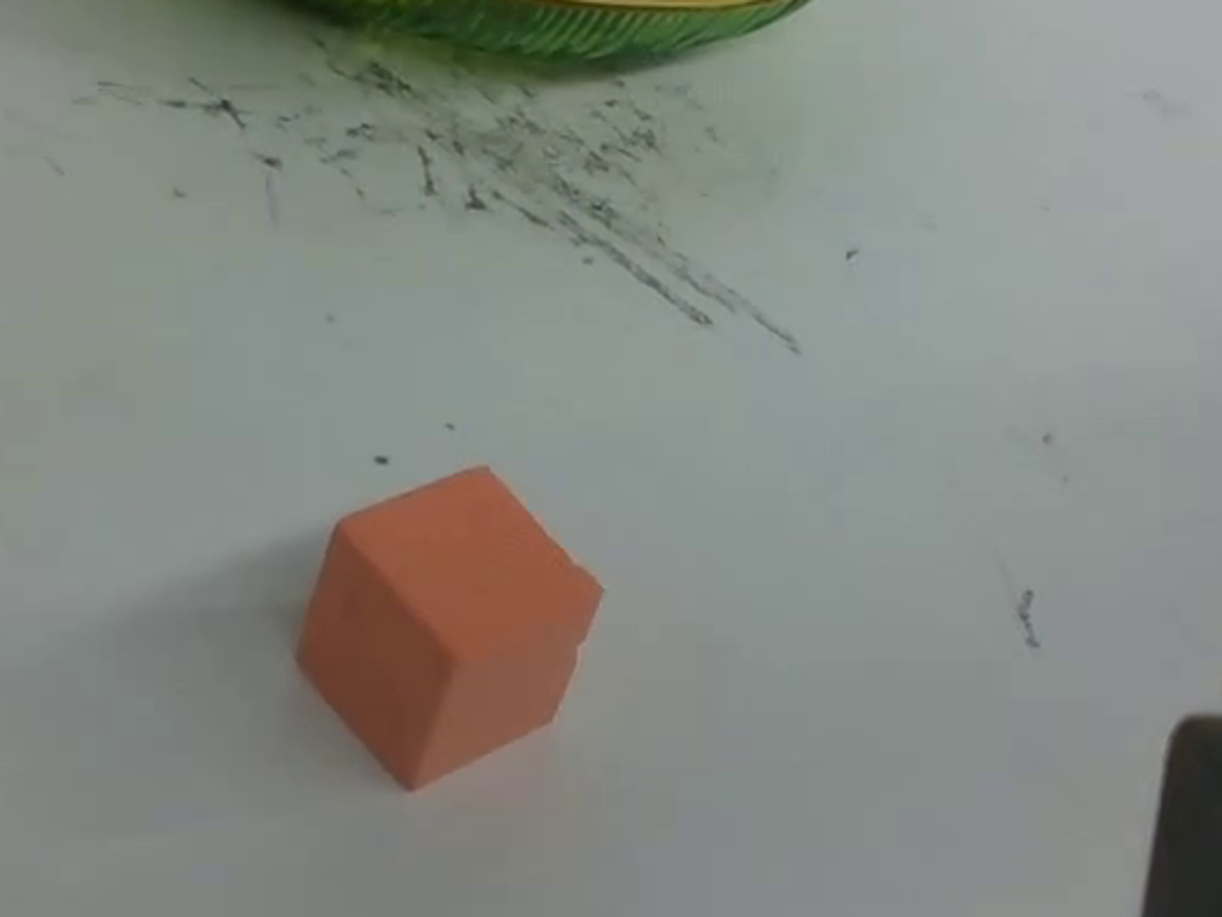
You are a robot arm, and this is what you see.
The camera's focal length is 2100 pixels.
Is the orange cube's width under 21 mm?
Options: No | Yes
No
How far does the orange cube lie from the point of view of this shot?
Options: 731 mm | 345 mm
345 mm
